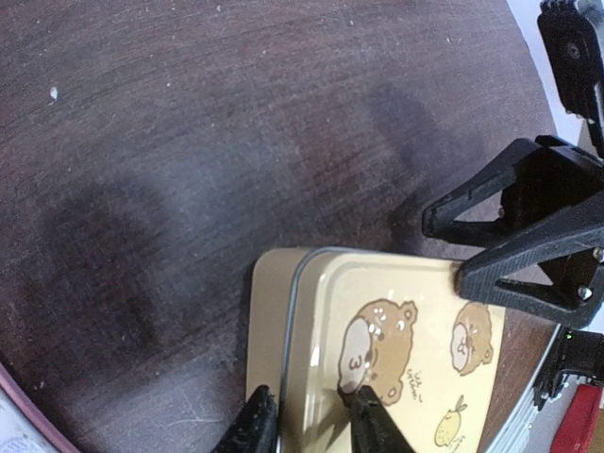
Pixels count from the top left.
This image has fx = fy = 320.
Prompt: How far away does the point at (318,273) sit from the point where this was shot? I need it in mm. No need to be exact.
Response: 87 mm

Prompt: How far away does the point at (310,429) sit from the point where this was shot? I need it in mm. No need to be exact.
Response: 83 mm

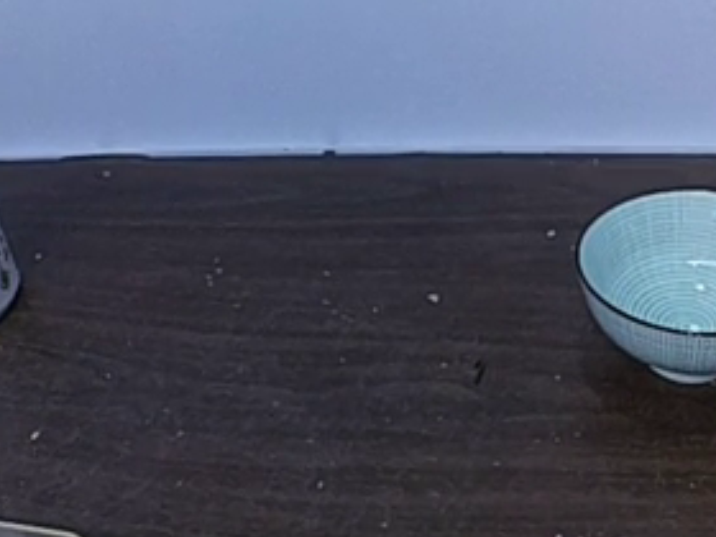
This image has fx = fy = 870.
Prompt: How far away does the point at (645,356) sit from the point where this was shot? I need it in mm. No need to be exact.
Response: 361 mm

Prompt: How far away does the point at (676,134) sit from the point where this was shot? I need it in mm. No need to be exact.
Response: 575 mm

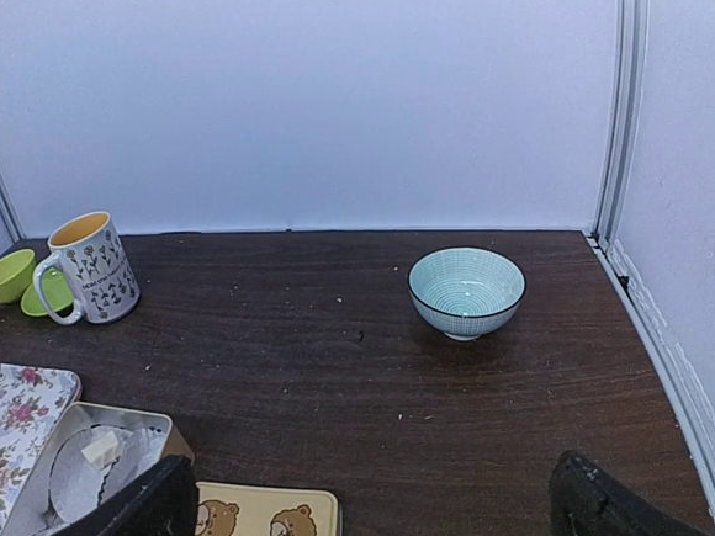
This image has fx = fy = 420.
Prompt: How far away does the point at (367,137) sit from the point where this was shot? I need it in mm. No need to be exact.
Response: 552 mm

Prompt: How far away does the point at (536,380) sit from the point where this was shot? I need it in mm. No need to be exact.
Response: 345 mm

